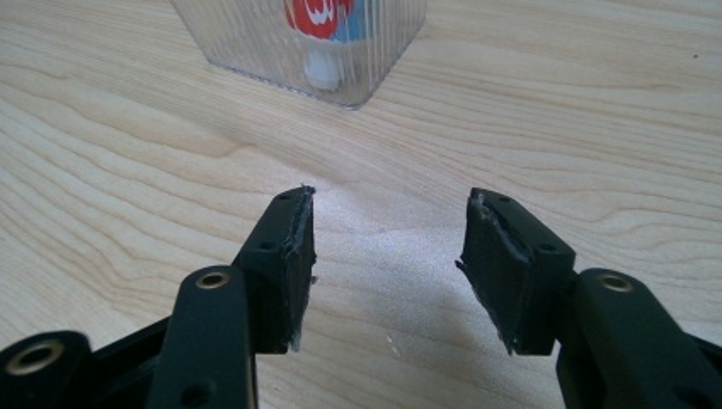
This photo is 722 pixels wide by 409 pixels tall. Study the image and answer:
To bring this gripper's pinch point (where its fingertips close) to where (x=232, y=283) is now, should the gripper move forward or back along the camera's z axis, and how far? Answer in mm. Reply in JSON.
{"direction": "back", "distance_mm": 46}

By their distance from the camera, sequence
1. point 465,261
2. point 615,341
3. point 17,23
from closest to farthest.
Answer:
point 615,341
point 465,261
point 17,23

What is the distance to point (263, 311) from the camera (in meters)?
0.075

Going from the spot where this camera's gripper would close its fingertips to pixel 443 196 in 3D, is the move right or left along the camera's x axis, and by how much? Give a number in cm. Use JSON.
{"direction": "right", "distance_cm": 2.4}

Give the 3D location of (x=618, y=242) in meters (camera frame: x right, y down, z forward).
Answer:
(0.090, 0.013, 0.128)

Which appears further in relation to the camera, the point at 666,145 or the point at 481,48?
the point at 481,48

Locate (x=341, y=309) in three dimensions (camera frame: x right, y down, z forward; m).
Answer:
(-0.006, 0.036, 0.127)

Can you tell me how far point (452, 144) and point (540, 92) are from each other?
0.163ft

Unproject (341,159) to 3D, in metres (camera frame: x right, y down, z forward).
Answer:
(-0.008, -0.019, 0.159)

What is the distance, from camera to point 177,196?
159 millimetres

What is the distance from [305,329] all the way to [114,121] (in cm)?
15.0

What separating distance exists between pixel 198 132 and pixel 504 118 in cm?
14.2

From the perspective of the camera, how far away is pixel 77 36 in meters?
0.232

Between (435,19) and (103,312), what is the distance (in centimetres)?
20.6

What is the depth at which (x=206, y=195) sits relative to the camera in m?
0.158

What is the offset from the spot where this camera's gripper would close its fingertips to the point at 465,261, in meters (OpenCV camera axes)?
(0.027, 0.013, 0.012)

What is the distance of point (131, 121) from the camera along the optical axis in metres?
0.186

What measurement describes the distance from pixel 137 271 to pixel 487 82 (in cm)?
17.1

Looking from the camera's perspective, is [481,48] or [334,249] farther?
[481,48]

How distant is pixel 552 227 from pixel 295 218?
0.097m

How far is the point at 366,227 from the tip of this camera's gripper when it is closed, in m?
0.030

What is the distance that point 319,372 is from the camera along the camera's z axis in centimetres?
11.8

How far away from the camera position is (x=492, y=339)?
0.117m

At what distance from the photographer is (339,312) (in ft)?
0.416

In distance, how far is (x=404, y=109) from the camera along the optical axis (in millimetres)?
169

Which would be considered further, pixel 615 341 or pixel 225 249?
pixel 225 249

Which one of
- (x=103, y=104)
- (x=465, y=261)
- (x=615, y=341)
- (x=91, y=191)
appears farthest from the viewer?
(x=103, y=104)
